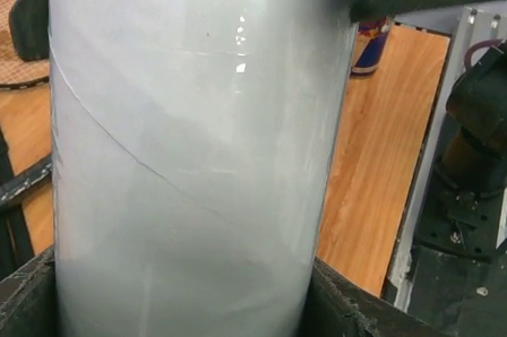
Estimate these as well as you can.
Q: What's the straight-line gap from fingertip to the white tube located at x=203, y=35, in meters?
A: 0.082m.
